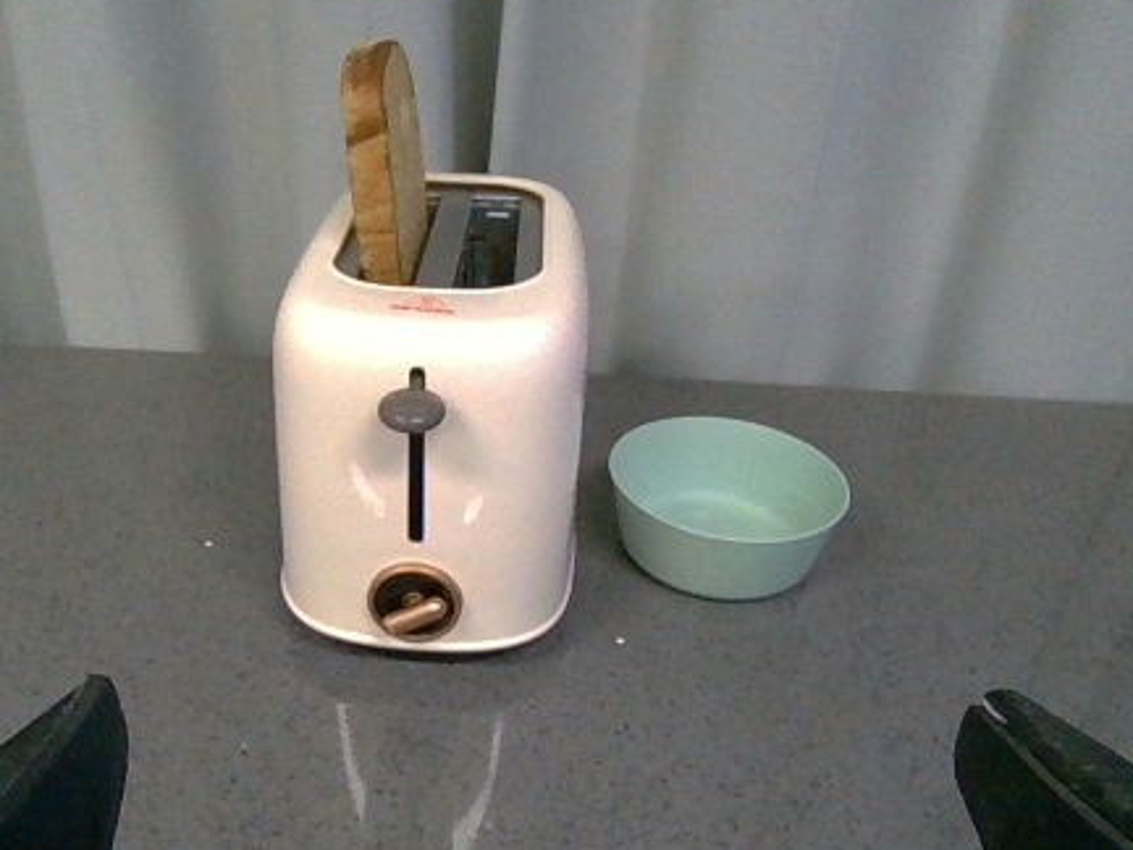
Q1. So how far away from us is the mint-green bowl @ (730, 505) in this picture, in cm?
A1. Roughly 58.3 cm

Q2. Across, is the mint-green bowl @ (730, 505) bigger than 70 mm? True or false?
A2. True

